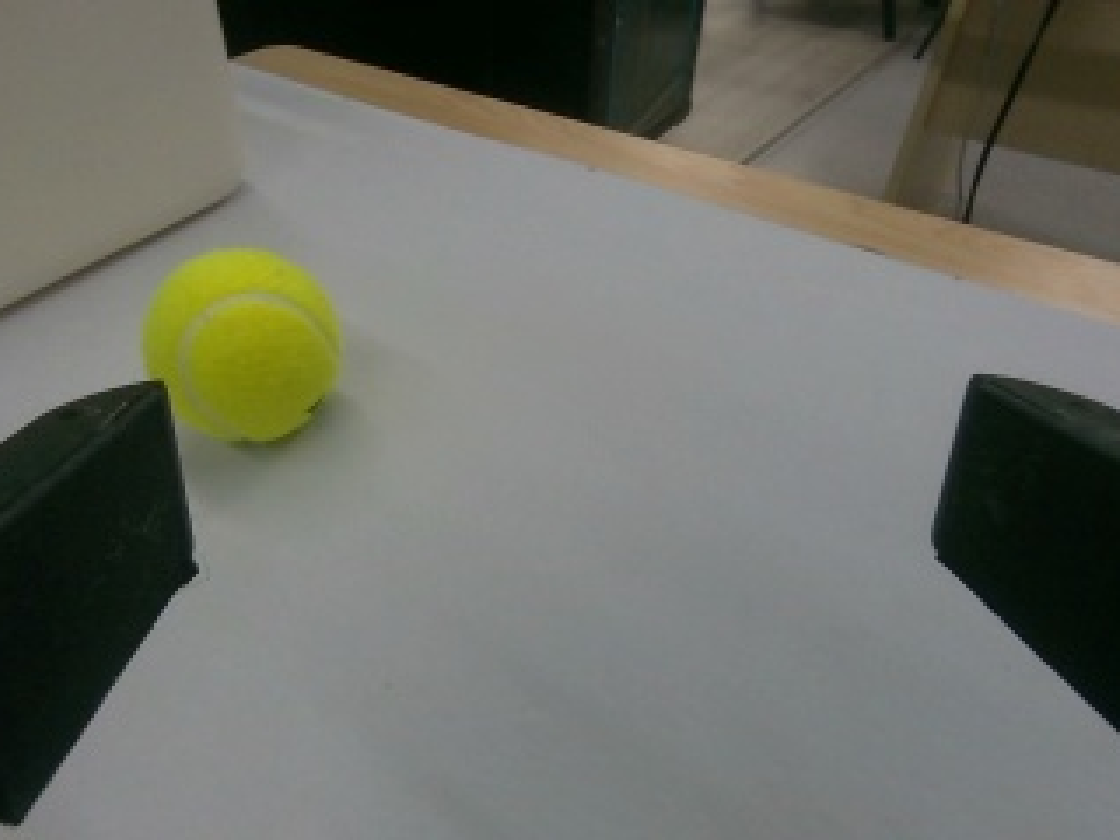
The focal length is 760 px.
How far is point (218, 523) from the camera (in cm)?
25.1
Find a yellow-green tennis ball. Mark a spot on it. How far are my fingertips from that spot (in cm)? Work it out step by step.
Where the fingertips would meet: pixel (566, 463), depth: about 11.2 cm
Yellow-green tennis ball: pixel (243, 337), depth: about 23.8 cm
Ahead = object depth - fingertip depth = 23.8 - 11.2 = 12.6 cm
Right of the fingertips: about -9.1 cm
Down from the fingertips: about -3.2 cm
Distance = sqrt(ahead^2 + right^2 + down^2) = sqrt(12.6^2 + (-9.1)^2 + (-3.2)^2) = 15.9 cm
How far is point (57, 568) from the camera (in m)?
0.067
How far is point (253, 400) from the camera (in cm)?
24.6
